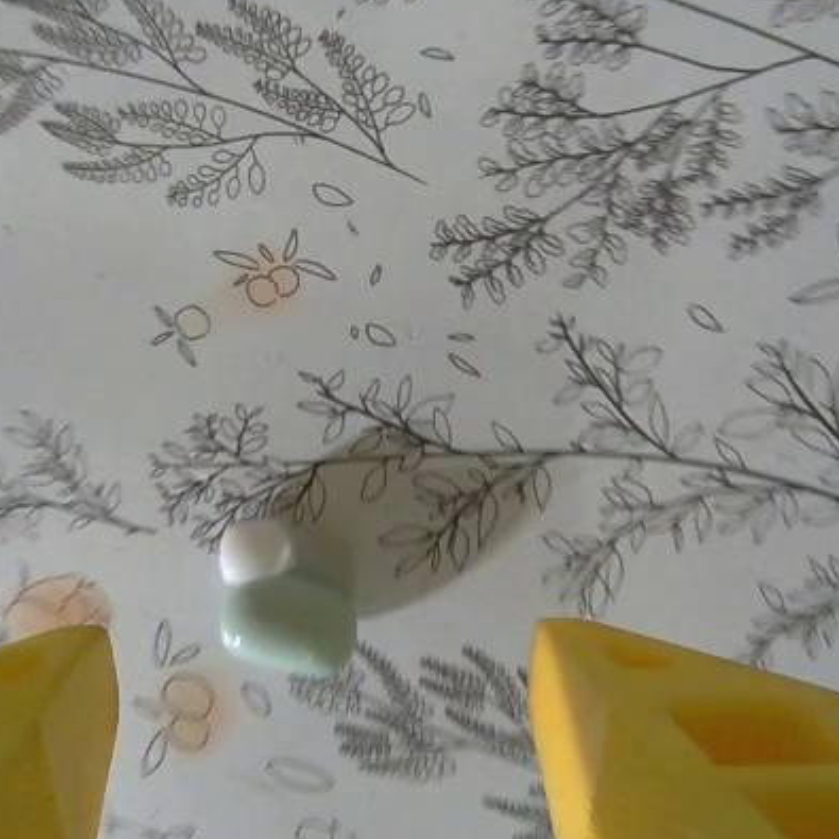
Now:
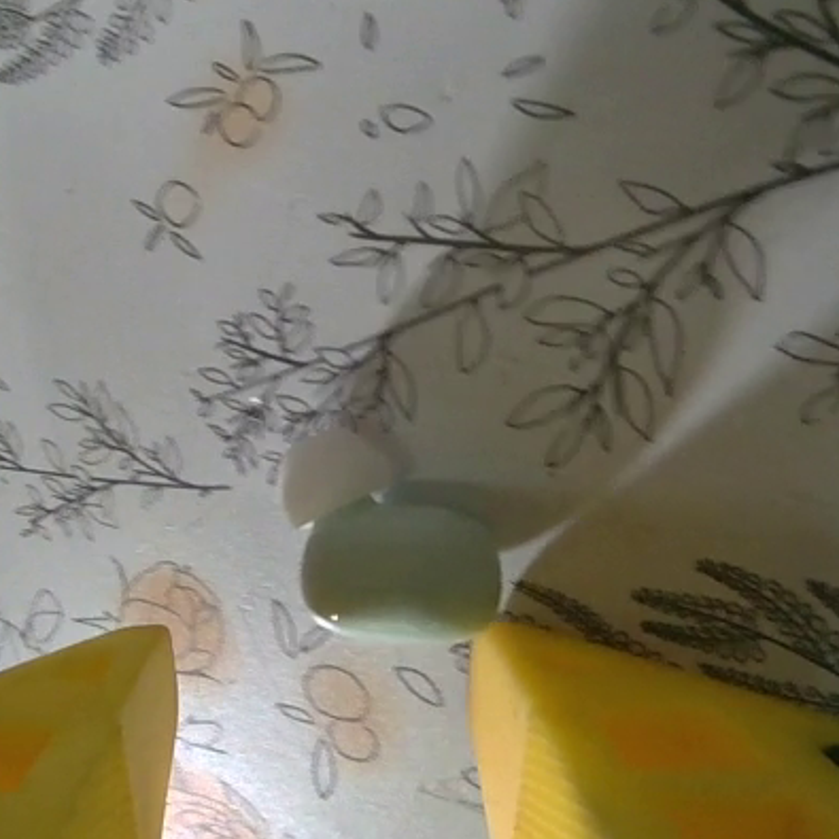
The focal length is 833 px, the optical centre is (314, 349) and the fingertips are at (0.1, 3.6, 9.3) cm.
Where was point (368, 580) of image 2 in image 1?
[277, 625]
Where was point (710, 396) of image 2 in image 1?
[500, 555]
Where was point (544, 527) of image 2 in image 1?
[384, 610]
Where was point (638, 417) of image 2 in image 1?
[458, 556]
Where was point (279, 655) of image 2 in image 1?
[150, 662]
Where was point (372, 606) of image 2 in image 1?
[271, 641]
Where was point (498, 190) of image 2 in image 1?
[422, 401]
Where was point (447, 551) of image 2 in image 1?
[326, 613]
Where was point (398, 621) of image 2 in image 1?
[284, 654]
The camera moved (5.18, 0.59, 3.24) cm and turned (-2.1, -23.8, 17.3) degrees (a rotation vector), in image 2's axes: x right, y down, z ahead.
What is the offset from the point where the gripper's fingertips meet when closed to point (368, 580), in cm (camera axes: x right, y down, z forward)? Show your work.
In image 1: (277, 625)
Lens distortion: small
Without the rotation = (277, 625) rotated by (2.1, 23.8, -17.3) degrees = (721, 559)
Shift in x = 721 - 368 = 353 px
Pixels from centre = 721 - 314 = 407 px
Depth = (focal length * move right - pixels from centre * move ahead) / shift = (833 * 5.18 - 407 * 3.24) / 353 = (4314.94 - 1318.68) / 353 = 2996.26 / 353 = 8.5 cm
Right of the camera = (x - centre x) * depth / focal length = (368 - 314) * 8.5 / 833 = 0.6 cm
Down from the camera = (y - centre y) * depth / focal length = (580 - 349) * 8.5 / 833 = 2.4 cm
Offset = (right, down, depth) - fingertips = (0.6, 2.4, 8.5) - (0.1, 3.6, 9.3) = (0.5, -1.2, -0.8) cm
If I closed now, would that point be between the fingertips? maybe
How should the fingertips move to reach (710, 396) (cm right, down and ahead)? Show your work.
In image 1: (500, 555)
Lens distortion: small
Without the rotation = (500, 555) rotated by (2.1, 23.8, -17.3) degrees = (985, 427)
Shift in x = 985 - 710 = 275 px
Pixels from centre = 985 - 314 = 671 px
Depth = (focal length * move right - pixels from centre * move ahead) / shift = (833 * 5.18 - 671 * 3.24) / 275 = (4314.94 - 2174.04) / 275 = 2140.9 / 275 = 7.8 cm
Right of the camera = (x - centre x) * depth / focal length = (710 - 314) * 7.8 / 833 = 3.7 cm
Down from the camera = (y - centre y) * depth / focal length = (396 - 349) * 7.8 / 833 = 0.4 cm
Offset = (right, down, depth) - fingertips = (3.7, 0.4, 7.8) - (0.1, 3.6, 9.3) = (3.6, -3.2, -1.5) cm
If I closed now, would that point be between the fingertips? no
